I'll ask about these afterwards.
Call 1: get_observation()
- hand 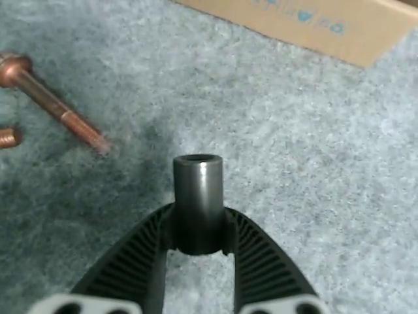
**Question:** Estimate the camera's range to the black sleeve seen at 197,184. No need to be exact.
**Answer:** 4 inches

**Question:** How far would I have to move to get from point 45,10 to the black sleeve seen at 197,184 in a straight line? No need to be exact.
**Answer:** 6 inches

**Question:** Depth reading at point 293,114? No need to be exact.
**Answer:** 7 inches

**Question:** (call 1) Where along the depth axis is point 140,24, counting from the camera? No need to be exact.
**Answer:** 7 inches

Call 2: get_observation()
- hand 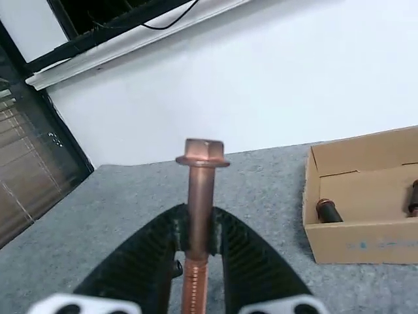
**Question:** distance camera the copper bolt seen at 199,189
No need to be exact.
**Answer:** 5 inches

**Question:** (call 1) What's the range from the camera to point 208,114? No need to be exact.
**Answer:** 7 inches

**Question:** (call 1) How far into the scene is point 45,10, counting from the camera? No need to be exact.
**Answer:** 7 inches

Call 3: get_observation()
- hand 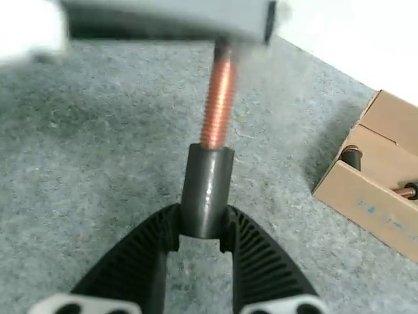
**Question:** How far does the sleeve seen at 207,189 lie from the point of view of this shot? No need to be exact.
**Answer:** 5 inches

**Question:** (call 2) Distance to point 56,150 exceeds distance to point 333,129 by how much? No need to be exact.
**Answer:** 8 inches

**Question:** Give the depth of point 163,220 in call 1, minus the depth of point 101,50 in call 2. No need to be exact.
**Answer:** -16 inches

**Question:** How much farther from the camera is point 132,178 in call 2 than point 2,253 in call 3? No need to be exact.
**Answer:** 18 inches

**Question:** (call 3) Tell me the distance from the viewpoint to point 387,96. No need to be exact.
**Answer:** 13 inches

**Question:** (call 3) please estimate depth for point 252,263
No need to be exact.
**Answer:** 4 inches

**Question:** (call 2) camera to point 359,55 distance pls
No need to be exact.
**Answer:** 16 inches

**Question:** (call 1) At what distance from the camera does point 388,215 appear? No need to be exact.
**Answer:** 7 inches

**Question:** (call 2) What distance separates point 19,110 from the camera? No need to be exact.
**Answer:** 25 inches

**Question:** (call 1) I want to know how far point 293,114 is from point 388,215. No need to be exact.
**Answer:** 3 inches

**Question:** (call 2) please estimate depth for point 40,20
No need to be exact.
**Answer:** 22 inches

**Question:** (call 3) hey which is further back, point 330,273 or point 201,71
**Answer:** point 201,71

